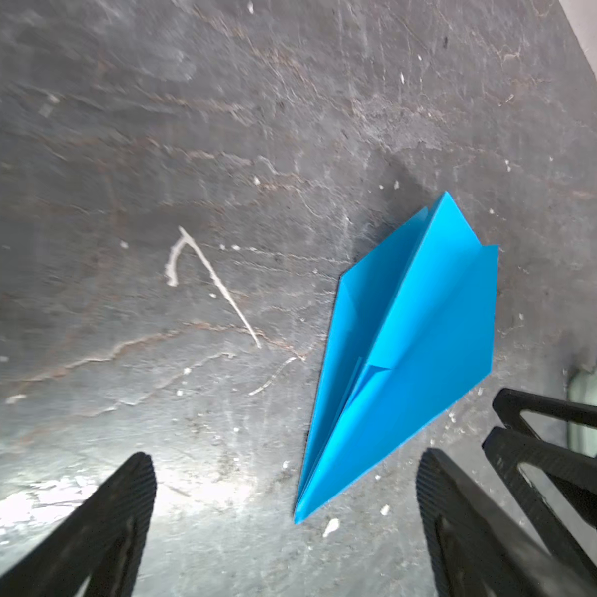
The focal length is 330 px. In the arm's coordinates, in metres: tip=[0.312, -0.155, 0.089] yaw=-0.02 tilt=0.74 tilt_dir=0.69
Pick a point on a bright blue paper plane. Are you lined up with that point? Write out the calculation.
Bright blue paper plane: at (409, 349)
Where the gripper would land if lowered vertically: (189, 397)
Gap right in the picture ≈ 0.129 m
Gap up in the picture ≈ 0.011 m
Picture right, in the arm's axes = (cos(yaw), sin(yaw)) = (cos(-0.02), sin(-0.02)) = (1.000, -0.020)
Picture up, in the arm's axes = (-sin(yaw), cos(yaw)) = (0.020, 1.000)
Move = gap right * picture right + gap up * picture up = 0.129 * (1.000, -0.020) + 0.011 * (0.020, 1.000) = (0.129, 0.008) m
New position = tip + move = (0.312, -0.155) + (0.129, 0.008) = (0.441, -0.147) m
Length of the move = sqrt(0.129^2 + 0.008^2) = 0.129 m
Lined up (within 0.02 m)? 0.129 >= 0.02, so no
